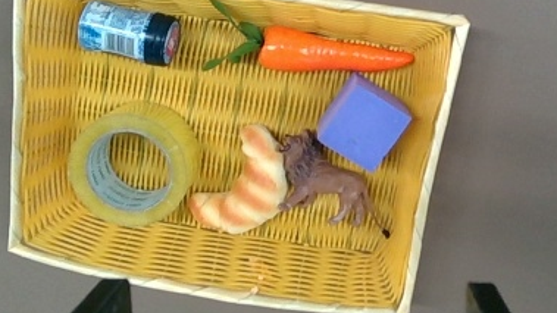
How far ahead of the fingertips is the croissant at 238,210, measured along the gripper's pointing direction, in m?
0.377 metres
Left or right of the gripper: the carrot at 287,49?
Left
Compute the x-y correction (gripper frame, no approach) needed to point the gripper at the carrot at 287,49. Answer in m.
Left by 0.035 metres, up by 0.054 metres
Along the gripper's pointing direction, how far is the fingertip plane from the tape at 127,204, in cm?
37.3 centimetres
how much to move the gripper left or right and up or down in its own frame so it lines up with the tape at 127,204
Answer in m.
Left by 0.191 metres, down by 0.095 metres
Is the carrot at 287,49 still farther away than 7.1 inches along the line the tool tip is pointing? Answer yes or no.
Yes
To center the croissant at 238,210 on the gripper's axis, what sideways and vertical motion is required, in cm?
Left by 8.5 centimetres, down by 10.2 centimetres
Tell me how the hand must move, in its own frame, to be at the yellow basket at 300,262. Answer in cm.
Left by 2.7 centimetres, down by 16.0 centimetres, forward by 38.9 centimetres
